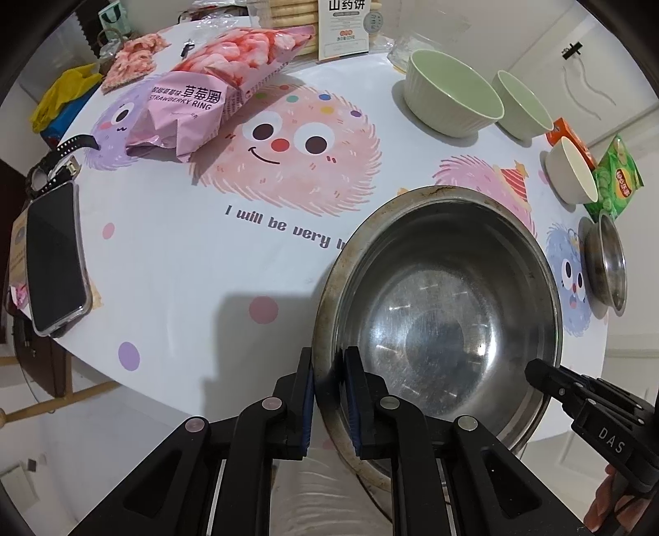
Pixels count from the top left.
Question: does the camera sit more than 300 millimeters from point (277,295)
Yes or no?
Answer: no

Question: What's the camera depth reading for the large steel bowl at (436,313) in millimeters? Number only.
Answer: 171

Question: Tell me the distance from the camera to point (251,352). In millimeters, please. Number only.
Answer: 175

Question: What's the distance between point (384,89) and the large steel bowl at (436,313) in millimeters? Number only.
Answer: 255

Question: distance from camera to point (420,486) in millimeters? Number only.
Answer: 43

Question: quick q: point (384,89) under 500 millimeters from the cam? Yes or no?
Answer: yes

